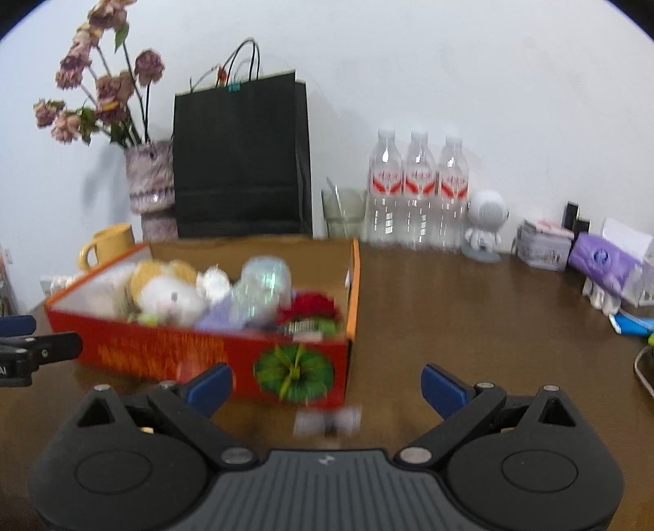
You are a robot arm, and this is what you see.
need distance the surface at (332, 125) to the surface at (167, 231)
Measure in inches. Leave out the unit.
16.0
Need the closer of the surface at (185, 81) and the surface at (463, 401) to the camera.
surface at (463, 401)
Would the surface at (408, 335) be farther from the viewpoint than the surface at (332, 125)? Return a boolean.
False
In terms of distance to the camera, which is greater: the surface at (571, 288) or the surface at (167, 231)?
surface at (167, 231)
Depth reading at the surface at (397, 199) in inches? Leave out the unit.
20.7
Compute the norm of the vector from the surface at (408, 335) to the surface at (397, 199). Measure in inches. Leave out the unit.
11.8
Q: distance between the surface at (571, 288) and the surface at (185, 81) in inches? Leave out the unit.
35.3
